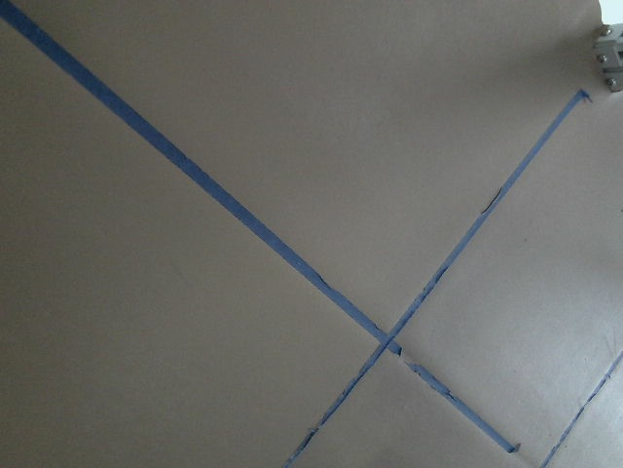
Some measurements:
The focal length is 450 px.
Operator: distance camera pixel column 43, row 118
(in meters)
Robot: Maybe 0.271 m.
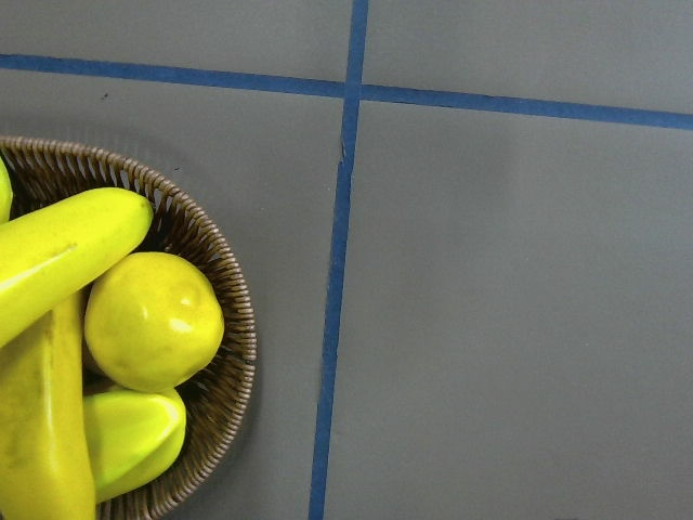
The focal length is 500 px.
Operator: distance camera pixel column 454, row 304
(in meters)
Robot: Maybe 0.333 m.
